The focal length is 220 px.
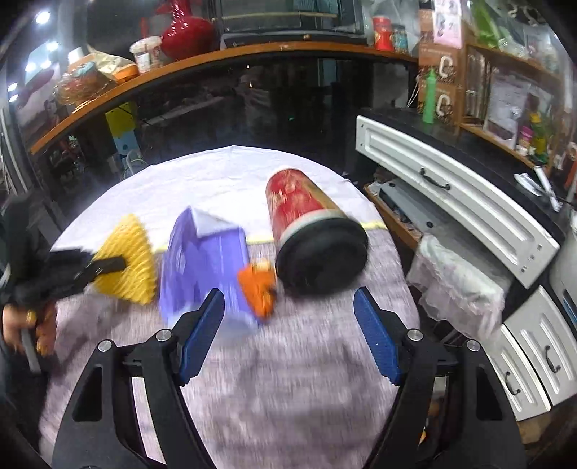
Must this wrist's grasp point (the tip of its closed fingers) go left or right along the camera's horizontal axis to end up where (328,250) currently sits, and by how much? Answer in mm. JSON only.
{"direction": "right", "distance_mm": 30}

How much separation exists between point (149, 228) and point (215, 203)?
13.1cm

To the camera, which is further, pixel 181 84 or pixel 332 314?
pixel 181 84

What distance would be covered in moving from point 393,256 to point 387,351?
198mm

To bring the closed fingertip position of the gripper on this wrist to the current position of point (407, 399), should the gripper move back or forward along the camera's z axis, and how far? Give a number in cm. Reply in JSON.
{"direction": "back", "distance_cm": 8.6}

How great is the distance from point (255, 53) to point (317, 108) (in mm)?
1007

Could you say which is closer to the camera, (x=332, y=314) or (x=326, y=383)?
(x=326, y=383)

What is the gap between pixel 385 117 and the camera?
62.5cm

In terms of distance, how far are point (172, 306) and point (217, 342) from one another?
0.213ft

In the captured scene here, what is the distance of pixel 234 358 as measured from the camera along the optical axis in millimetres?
177

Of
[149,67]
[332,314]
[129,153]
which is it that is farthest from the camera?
[129,153]

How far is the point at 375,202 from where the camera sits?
86.4cm

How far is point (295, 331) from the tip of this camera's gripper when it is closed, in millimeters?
86

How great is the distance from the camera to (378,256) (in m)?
0.250

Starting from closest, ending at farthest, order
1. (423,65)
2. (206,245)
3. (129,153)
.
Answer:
(206,245)
(423,65)
(129,153)

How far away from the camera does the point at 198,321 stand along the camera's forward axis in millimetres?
84

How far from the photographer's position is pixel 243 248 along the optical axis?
0.268 meters

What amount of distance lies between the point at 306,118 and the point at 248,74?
996 mm

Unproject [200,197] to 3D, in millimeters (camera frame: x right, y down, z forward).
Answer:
(-165, -66, 386)

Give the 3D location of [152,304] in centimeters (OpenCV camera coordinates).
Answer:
(-16.7, 8.7, 22.3)

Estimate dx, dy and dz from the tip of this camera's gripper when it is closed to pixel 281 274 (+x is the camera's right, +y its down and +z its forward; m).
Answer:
(-0.008, -0.001, 0.062)

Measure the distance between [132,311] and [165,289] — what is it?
116mm

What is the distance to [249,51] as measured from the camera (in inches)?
18.78

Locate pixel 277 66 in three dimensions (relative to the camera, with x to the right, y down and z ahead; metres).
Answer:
(-0.106, -1.521, 1.612)

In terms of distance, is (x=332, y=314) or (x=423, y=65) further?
(x=423, y=65)

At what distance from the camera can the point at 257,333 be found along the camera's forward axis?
0.195 metres

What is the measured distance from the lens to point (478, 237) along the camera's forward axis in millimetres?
423
